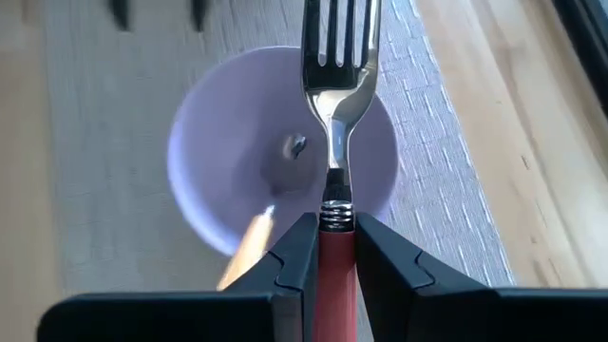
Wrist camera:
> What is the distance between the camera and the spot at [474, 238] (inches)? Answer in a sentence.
The depth is 10.8 inches.
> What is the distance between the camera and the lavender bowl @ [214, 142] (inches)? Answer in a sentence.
The depth is 8.8 inches.
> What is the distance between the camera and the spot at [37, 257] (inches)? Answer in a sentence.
The depth is 9.4 inches.
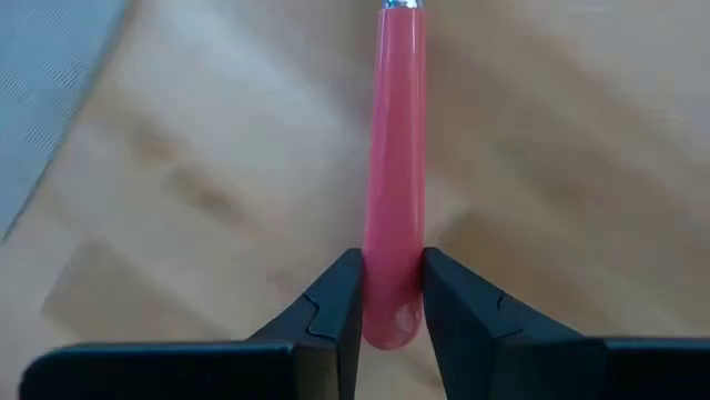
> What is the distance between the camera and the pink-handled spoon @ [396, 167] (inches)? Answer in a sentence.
The depth is 3.9 inches.
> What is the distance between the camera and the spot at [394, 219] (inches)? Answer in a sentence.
The depth is 3.9 inches.
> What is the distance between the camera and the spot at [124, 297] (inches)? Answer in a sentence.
The depth is 5.6 inches.
